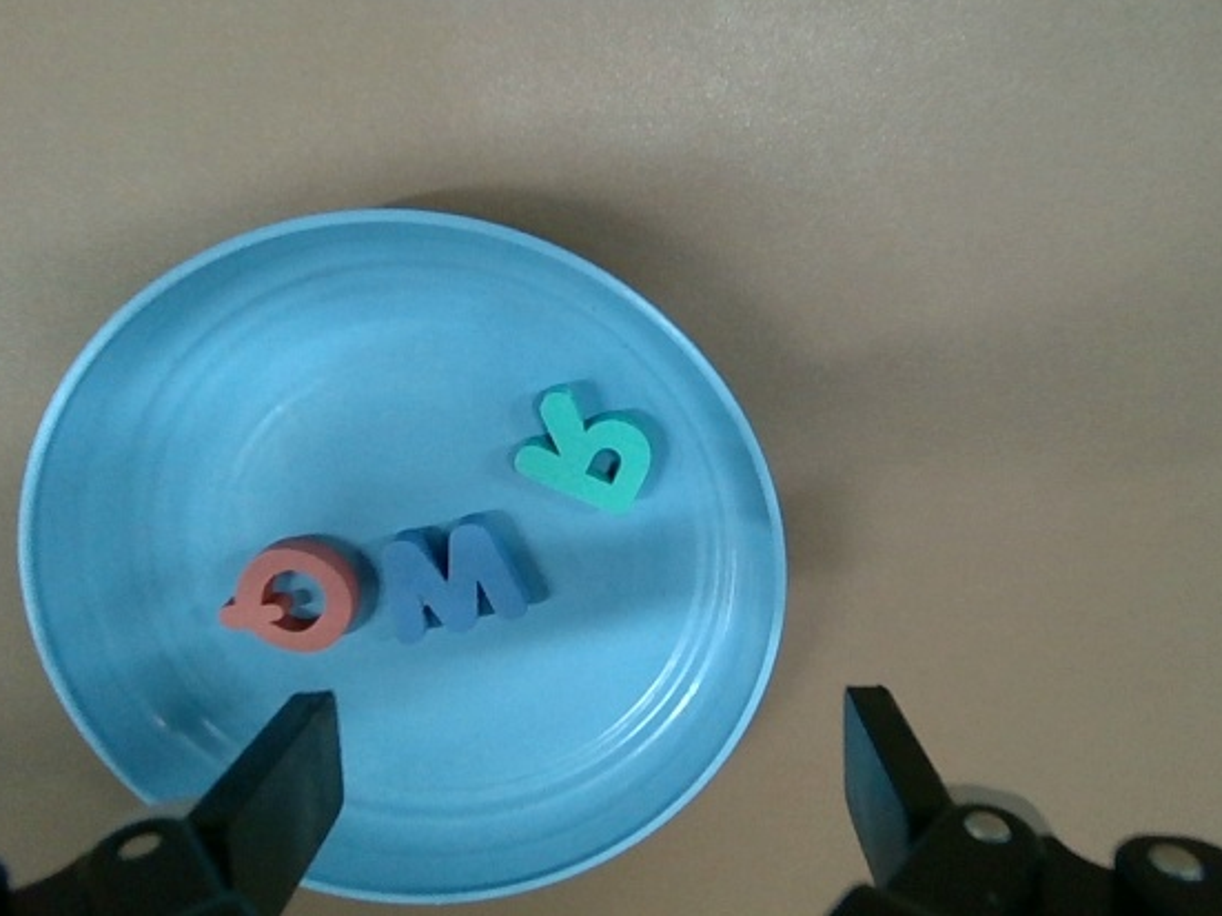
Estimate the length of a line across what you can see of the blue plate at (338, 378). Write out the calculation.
Real size ≈ 19.5 cm
Edges: (68, 375), (745, 727)
Apparent size = √((745 − 68)² + (727 − 375)²) = 763 px
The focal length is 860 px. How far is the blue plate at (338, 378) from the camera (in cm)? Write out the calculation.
Distance = focal length × real size / apparent size = 860 × 19.5 / 763 = 22.0 cm
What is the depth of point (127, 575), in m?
0.235
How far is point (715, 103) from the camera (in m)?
0.224
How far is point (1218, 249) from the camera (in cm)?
23.7
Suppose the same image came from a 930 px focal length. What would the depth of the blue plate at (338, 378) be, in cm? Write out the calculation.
Distance = focal length × real size / apparent size = 930 × 19.5 / 763 = 23.8 cm
